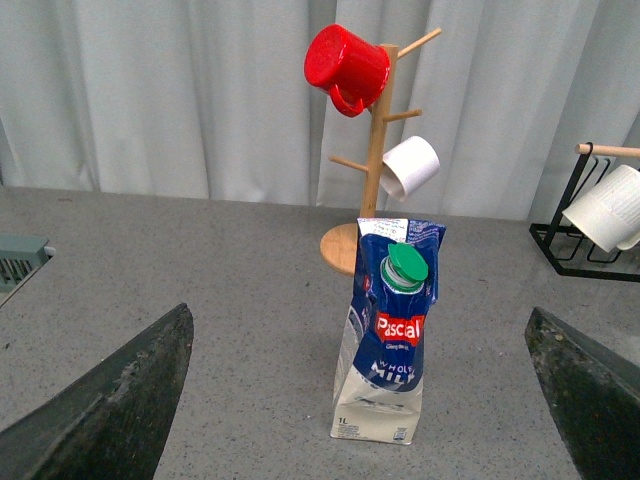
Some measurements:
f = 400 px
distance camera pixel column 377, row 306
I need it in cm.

26.5 cm

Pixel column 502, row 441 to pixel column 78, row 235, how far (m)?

0.628 m

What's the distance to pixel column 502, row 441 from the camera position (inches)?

14.7 in

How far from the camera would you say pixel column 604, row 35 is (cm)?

57.6 cm

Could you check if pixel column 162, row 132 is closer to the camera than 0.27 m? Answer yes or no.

no

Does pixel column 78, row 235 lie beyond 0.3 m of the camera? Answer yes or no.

yes

